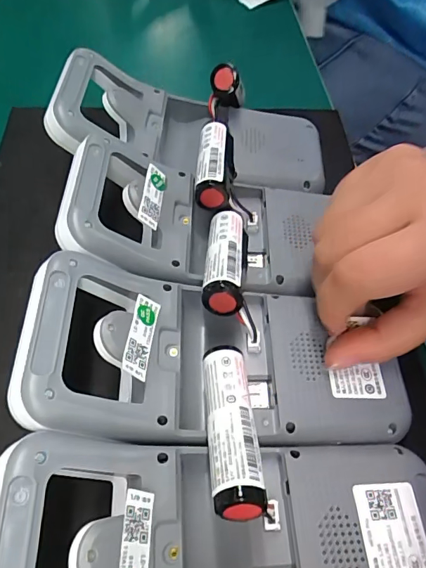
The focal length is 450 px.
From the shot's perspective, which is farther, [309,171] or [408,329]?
[309,171]

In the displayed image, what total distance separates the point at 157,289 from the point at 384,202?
0.106 meters

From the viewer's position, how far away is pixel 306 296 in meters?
0.231

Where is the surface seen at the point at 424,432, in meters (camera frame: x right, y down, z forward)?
(0.097, 0.068, 0.204)

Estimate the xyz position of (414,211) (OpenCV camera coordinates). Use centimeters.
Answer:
(7.8, -2.8, 17.2)

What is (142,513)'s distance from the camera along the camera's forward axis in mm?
155

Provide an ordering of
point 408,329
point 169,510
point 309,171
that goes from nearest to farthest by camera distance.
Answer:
point 169,510 → point 408,329 → point 309,171

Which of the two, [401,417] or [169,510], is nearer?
[169,510]

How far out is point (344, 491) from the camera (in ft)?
0.576

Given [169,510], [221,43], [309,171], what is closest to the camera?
[169,510]

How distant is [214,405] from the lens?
173mm

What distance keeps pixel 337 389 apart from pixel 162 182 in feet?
0.446

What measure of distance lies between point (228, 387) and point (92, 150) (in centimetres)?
13.6

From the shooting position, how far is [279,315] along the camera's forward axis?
0.218 metres

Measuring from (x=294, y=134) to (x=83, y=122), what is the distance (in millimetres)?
138

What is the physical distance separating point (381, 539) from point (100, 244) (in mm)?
166

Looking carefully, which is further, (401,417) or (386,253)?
(401,417)

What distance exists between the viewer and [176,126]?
0.314 meters

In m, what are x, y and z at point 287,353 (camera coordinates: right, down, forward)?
(0.035, 0.032, 0.207)

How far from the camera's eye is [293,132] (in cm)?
30.1

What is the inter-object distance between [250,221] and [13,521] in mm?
181

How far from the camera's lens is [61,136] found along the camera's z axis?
24.6cm

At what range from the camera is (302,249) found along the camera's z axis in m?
0.241
